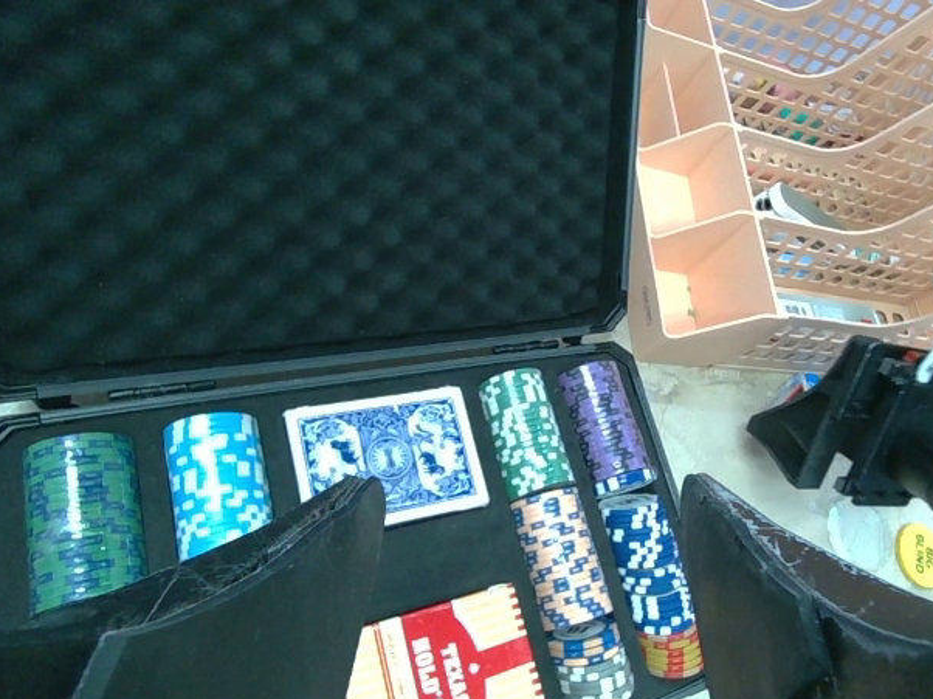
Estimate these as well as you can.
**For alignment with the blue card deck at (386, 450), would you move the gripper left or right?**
left

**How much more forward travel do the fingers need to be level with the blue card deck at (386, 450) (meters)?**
0.116 meters

